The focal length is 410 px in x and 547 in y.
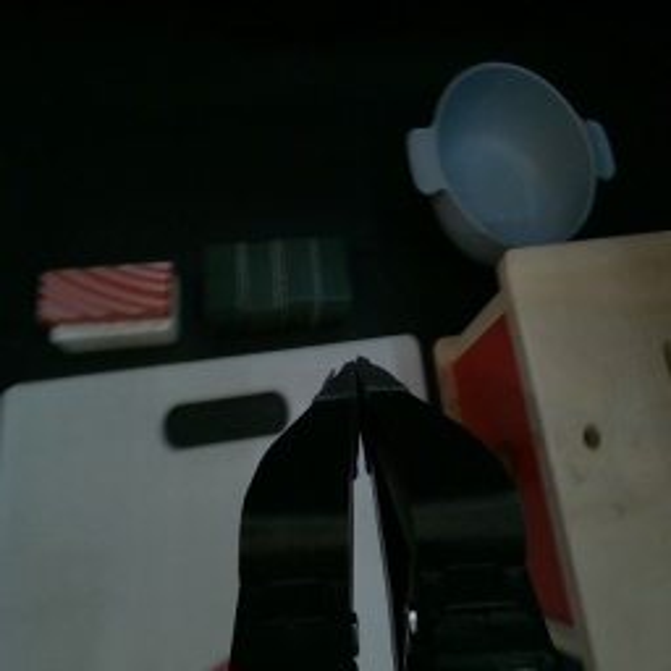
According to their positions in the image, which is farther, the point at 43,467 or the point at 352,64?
the point at 352,64

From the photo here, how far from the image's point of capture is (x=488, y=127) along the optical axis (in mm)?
348

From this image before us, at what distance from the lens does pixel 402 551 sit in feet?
0.345

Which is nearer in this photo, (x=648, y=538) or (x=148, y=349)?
(x=648, y=538)

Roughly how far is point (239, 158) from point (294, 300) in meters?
0.115

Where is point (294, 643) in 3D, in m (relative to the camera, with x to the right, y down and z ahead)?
(-0.006, 0.037, 0.065)

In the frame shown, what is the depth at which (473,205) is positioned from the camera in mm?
336

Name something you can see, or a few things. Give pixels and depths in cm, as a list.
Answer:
- white board [158,446]: 26.3 cm

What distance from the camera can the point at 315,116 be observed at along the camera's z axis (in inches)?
13.55

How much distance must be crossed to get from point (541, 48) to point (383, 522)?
0.428 meters

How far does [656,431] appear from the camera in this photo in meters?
0.183

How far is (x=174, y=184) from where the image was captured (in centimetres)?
31.1

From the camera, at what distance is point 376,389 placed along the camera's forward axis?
11.5cm

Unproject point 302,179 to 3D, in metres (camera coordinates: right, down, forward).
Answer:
(-0.026, -0.093, 0.328)

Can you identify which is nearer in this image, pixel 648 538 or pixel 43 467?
pixel 648 538

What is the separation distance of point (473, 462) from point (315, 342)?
0.721ft

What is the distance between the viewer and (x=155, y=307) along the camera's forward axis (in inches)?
10.05
